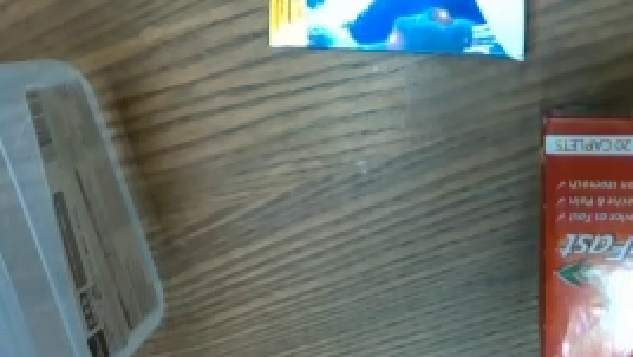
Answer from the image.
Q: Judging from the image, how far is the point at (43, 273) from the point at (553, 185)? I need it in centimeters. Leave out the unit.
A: 15.3
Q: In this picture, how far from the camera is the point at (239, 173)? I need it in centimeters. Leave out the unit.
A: 29.1
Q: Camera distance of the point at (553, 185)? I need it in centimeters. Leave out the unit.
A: 23.2
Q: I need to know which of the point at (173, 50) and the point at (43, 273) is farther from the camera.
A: point at (173, 50)
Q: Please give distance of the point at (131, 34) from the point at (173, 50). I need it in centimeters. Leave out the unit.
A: 1.8
